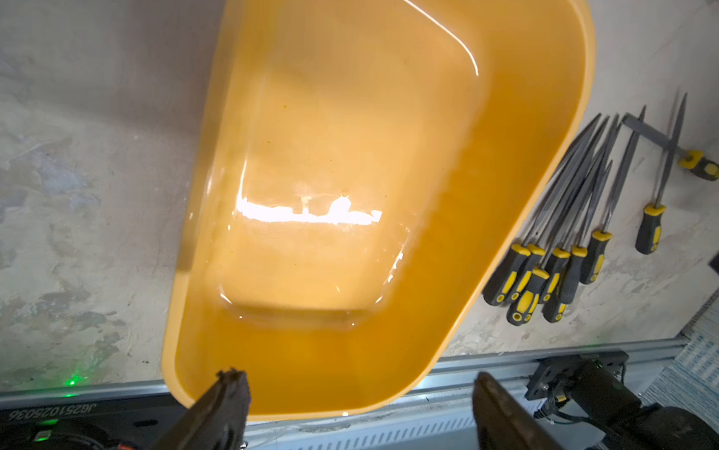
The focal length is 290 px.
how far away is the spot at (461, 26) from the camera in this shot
168 mm
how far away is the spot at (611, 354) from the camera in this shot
444 mm
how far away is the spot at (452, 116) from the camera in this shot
193 mm
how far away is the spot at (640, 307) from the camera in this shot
420 mm
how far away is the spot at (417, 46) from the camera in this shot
169 mm
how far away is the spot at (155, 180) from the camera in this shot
159 mm
